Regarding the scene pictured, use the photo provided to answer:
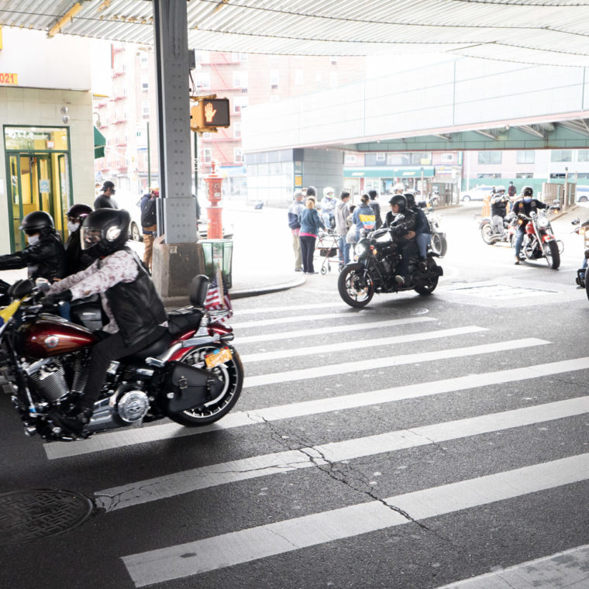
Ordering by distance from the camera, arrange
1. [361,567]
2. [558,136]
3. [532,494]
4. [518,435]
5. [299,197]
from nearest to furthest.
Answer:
[361,567] < [532,494] < [518,435] < [299,197] < [558,136]

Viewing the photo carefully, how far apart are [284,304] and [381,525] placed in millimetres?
8212

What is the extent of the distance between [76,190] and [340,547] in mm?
17337

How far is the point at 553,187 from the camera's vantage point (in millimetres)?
39875

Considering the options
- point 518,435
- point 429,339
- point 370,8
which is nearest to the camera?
point 518,435

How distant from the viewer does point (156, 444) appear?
5762mm

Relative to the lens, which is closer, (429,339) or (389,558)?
(389,558)

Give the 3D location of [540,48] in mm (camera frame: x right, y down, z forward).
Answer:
(6221, -6221, 18172)

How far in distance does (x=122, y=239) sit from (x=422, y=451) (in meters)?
2.83

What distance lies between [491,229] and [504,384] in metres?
17.0

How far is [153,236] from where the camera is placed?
54.7 ft

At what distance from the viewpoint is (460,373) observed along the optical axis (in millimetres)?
7883

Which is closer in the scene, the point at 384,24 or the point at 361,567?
the point at 361,567

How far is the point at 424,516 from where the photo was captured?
443 cm

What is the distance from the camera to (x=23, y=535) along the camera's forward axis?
4.20 metres

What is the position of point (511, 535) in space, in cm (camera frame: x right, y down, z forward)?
(125, 139, 415)

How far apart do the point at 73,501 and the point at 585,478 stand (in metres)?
3.48

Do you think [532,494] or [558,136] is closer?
[532,494]

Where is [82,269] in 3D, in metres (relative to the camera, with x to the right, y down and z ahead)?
(-2.37, -0.28, 8.04)

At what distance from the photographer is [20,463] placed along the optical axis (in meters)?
5.38

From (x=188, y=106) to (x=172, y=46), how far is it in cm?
96

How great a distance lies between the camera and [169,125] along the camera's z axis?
38.5 ft

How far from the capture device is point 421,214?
1325 cm
